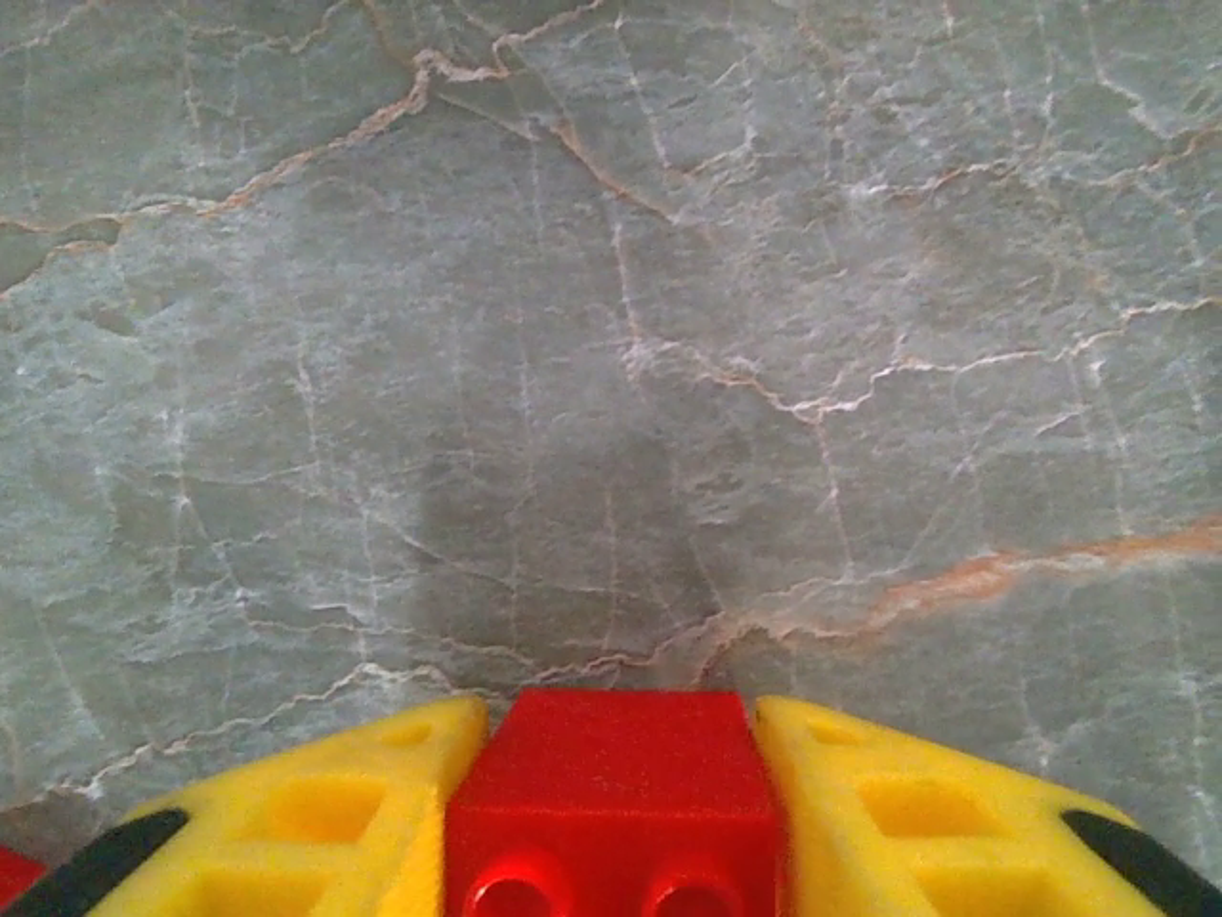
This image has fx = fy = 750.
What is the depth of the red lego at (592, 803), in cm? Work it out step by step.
Real size ≈ 3.1 cm
Endpoints: (449, 803), (778, 803)
Size in pixels = 778 - 449 = 329 px
Depth = focal length * real size / size in pixels = 750 * 3.1 / 329 = 7.1 cm
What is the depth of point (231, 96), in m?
0.114
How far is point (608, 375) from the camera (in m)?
0.109
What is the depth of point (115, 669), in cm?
11.5
